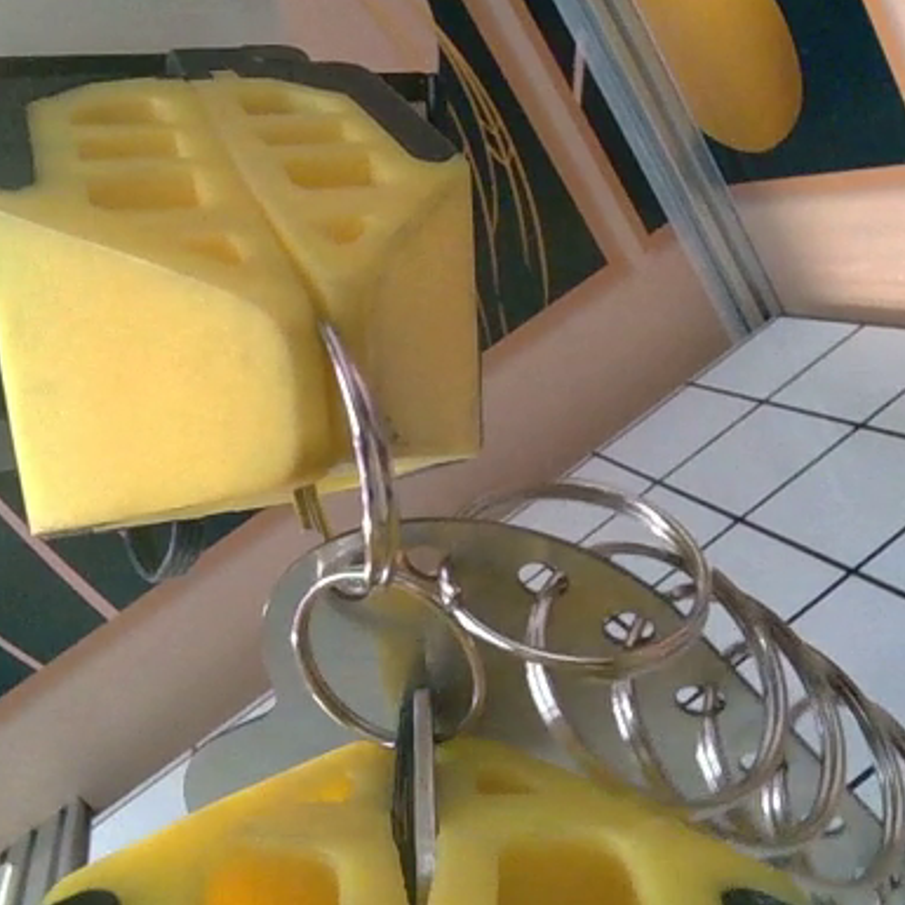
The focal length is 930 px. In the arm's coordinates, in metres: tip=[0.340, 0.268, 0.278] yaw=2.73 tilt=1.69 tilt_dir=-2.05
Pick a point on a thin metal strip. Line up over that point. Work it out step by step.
Thin metal strip: at (410, 772)
Going straight down, the gripper lands at: (417, 792)
Gap right in the image ≈ 0.005 m
Gap up in the image ≈ -0.011 m (as if seen from straight overhead; perspective puts the point's pixel above the landing spot)
Image right, in the arm's axes = (cos(yaw), sin(yaw)) = (cos(2.73), sin(2.73)) = (-0.916, 0.400)
Image up, in the arm's axes = (-sin(yaw), cos(yaw)) = (-0.400, -0.916)
Move = gap right × image right + gap up × image up = 0.005 × (-0.916, 0.400) + (-0.011) × (-0.400, -0.916) = (0.000, 0.012) m
Target = tip + move = (0.340, 0.268) + (0.000, 0.012) = (0.340, 0.280) m
Length of the move = √(0.000² + 0.012²) = 0.012 m
Lined up before moving (within 0.02 m)? 0.012 < 0.02, so yes
